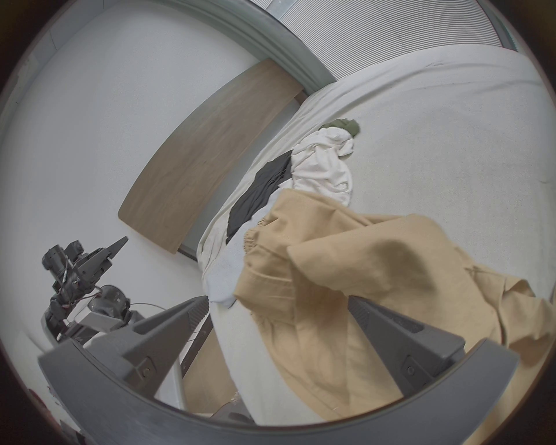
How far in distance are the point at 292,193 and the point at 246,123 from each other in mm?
866

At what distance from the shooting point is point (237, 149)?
808 millimetres

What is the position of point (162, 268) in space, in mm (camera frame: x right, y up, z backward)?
(-695, -276, -749)

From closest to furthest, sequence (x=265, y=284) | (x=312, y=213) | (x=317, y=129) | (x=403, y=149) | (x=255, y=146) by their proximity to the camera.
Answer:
(x=265, y=284)
(x=312, y=213)
(x=403, y=149)
(x=317, y=129)
(x=255, y=146)

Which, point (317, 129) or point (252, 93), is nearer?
point (317, 129)

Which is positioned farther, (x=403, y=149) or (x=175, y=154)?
(x=175, y=154)

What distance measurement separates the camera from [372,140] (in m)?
0.257

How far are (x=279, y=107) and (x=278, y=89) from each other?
0.158m

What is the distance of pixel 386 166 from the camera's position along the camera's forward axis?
0.206 metres

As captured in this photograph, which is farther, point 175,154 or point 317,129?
point 175,154

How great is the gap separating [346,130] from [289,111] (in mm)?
961

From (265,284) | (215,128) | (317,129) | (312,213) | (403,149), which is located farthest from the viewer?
(215,128)

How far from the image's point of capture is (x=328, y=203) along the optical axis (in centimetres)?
18.1

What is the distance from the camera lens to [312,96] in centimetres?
85.2

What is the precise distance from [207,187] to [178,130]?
0.365 meters

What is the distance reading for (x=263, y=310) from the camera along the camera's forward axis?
0.155 metres

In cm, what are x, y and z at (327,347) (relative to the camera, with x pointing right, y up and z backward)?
(5.5, -13.6, -13.1)

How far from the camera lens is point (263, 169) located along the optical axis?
0.542m

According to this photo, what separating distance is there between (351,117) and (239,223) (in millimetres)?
456

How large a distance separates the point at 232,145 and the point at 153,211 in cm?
56.7

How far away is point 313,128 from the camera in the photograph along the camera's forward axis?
491 millimetres

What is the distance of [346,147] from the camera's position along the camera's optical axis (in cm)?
29.3

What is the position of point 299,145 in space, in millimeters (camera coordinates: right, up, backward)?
(57, 199, -356)
